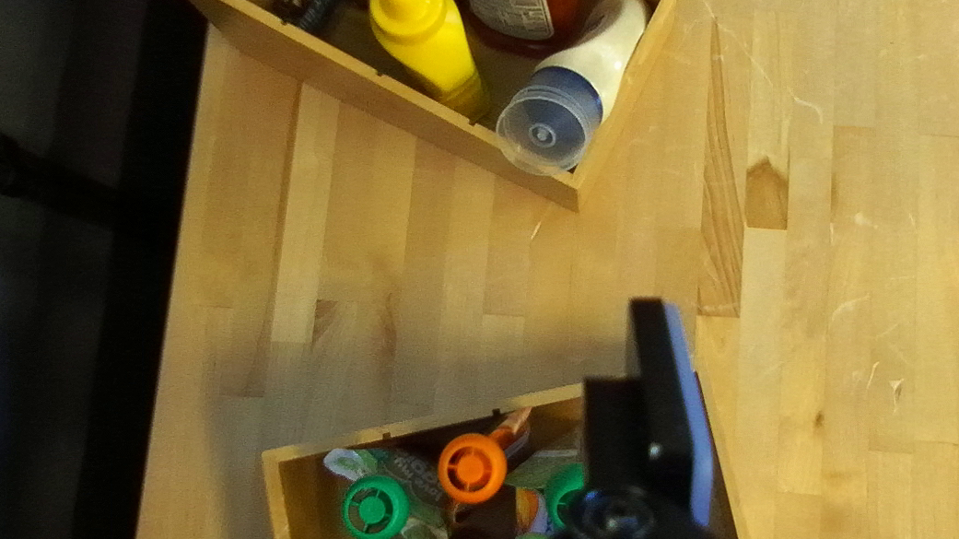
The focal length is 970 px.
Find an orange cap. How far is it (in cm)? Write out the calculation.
Position in the image: (473, 463)
Opposite edges: (472, 433), (472, 503)
Span in pixels = 503 - 433 = 70 px
Actual span: about 3.3 cm
Depth = focal length * actual span / span in pixels = 970 * 3.3 / 70 = 45.7 cm
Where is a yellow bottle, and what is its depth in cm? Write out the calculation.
Position in the image: (418, 28)
Opposite edges: (406, 66), (461, 21)
Span in pixels = sqrt((461 - 406)^2 + (66 - 21)^2) = 71 px
Actual span: about 3.9 cm
Depth = focal length * actual span / span in pixels = 970 * 3.9 / 71 = 53.3 cm
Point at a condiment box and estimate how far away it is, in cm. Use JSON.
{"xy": [339, 63], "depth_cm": 57.2}
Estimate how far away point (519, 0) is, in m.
0.56
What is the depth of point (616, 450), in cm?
12.3
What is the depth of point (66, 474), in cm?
80.5
